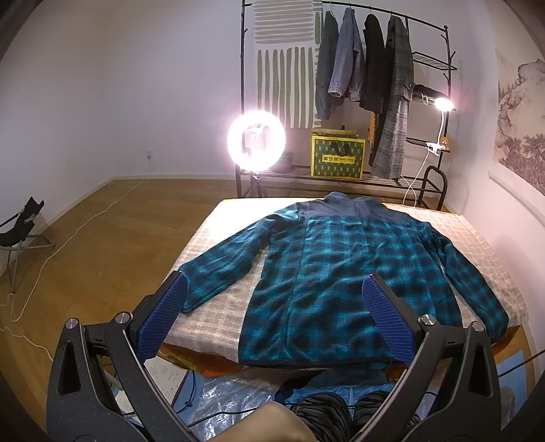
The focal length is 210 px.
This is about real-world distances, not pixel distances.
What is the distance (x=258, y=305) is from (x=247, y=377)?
1.179 feet

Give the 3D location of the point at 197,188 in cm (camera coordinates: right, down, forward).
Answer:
(-77.1, -27.9, 204.2)

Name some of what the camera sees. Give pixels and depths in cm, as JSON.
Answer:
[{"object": "big fuzzy fleece jacket", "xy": [343, 268], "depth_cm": 49.1}, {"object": "yellow-green box", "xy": [337, 158], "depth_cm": 123.2}]

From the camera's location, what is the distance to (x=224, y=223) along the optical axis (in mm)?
764

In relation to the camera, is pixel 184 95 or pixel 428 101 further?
pixel 184 95

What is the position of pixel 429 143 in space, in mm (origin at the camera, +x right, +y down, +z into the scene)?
(1016, -463, 1007)

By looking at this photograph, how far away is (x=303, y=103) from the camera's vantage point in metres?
1.166

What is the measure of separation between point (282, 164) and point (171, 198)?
3.775 feet

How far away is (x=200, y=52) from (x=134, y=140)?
1333 millimetres

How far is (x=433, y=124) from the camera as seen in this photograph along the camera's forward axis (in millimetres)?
1189

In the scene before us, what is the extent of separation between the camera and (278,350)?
1.056ft

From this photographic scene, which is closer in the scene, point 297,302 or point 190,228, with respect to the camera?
point 297,302

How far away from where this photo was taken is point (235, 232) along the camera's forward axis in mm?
716

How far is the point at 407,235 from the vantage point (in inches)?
23.15

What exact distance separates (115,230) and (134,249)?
0.394 metres

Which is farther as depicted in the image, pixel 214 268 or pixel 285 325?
pixel 214 268

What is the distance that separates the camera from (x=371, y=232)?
62.5 cm

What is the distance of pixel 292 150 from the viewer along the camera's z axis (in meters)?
1.400
